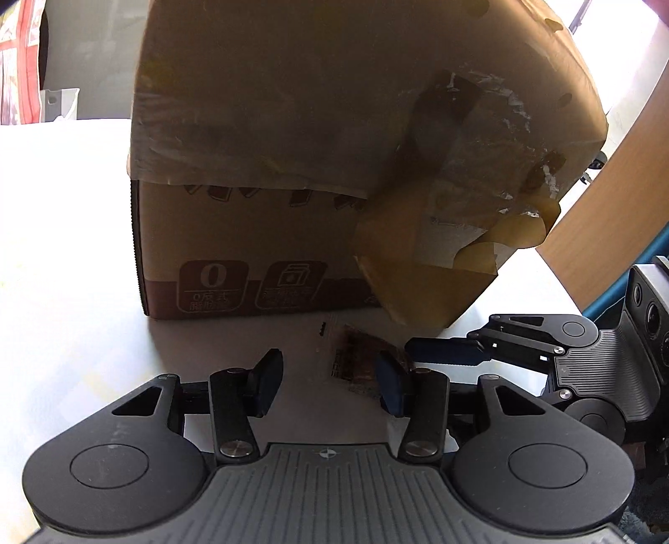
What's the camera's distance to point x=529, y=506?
Looks like 3.7 cm.
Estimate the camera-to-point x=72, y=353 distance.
I'd estimate 10.4 cm.
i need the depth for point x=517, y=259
36.8 cm, roughly.
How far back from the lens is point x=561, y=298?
It's about 35.7 cm away.
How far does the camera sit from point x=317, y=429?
Its depth is about 13.5 cm.
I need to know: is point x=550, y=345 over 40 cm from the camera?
no
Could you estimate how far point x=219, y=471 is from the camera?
That's 5.2 cm.
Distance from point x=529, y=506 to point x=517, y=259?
I'd say 40.3 cm.
